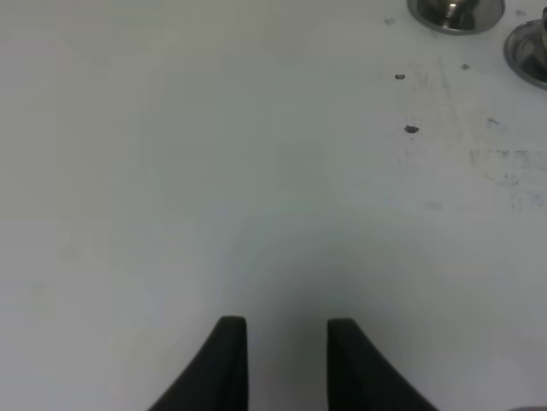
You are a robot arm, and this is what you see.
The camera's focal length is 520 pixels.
Range to the spot at pixel [495, 160], in inches? Roughly 16.8 in from the viewpoint.
Range to the spot at pixel [518, 204], in inches? Roughly 15.9 in from the viewpoint.
Range to the spot at pixel [119, 188], in inches? Roughly 16.1 in from the viewpoint.
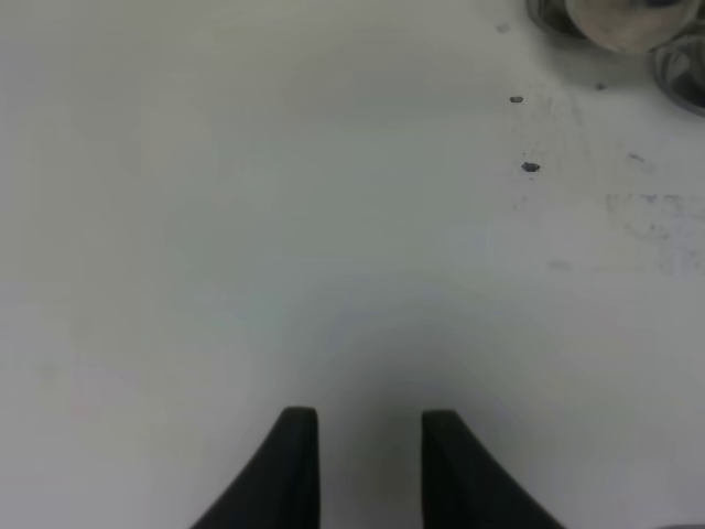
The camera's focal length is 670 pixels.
Range to the spot at pixel [181, 169], in inches? Roughly 17.3 in from the viewpoint.
Range to the spot at pixel [39, 217], in inches? Roughly 16.4 in from the viewpoint.
Range to the spot at pixel [49, 54], in inches? Roughly 19.5 in from the viewpoint.
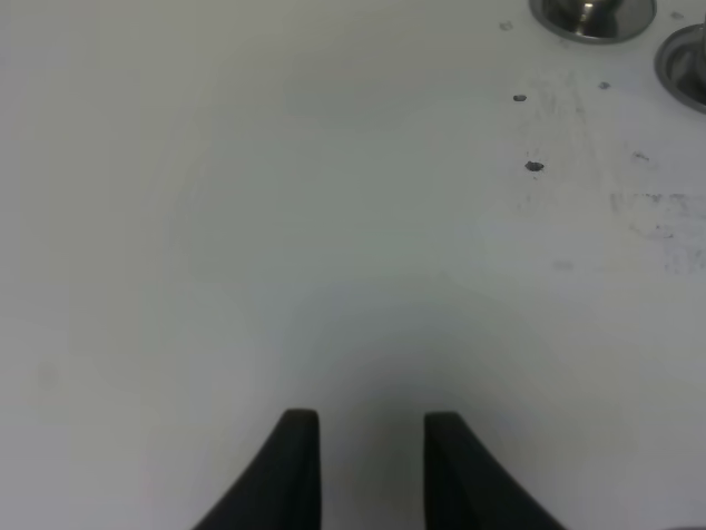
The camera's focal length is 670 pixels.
Range to the spot at pixel [689, 116], in inches? Roughly 18.5 in from the viewpoint.
Range to the spot at pixel [635, 410], in inches? Roughly 13.9 in from the viewpoint.
Range to the spot at pixel [569, 217], in inches? Roughly 16.6 in from the viewpoint.
